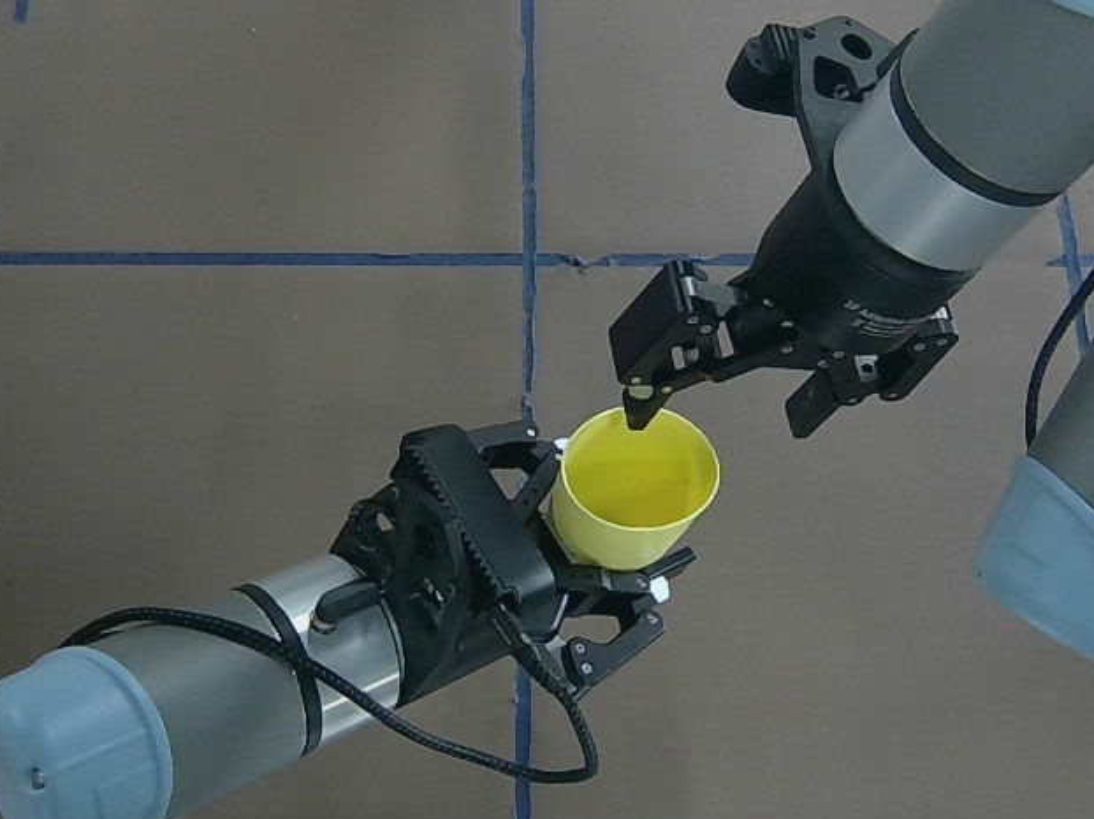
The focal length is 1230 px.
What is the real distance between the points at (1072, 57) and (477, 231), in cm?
57.1
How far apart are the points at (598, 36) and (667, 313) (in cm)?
52.5
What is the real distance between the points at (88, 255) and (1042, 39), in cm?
71.3
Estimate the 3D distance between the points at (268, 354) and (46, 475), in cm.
16.8
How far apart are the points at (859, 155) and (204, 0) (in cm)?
69.6
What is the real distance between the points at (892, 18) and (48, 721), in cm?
81.8
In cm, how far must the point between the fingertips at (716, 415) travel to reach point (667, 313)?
11.3
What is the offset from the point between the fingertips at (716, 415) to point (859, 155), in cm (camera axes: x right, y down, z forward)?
3.0, -9.6, -16.4
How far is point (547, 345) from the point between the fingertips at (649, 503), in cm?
25.2
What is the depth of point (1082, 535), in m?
0.400
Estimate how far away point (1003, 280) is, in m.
0.896
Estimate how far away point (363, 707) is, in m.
0.502
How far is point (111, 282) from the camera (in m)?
0.889
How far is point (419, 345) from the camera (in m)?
0.871
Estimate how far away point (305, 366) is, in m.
0.865
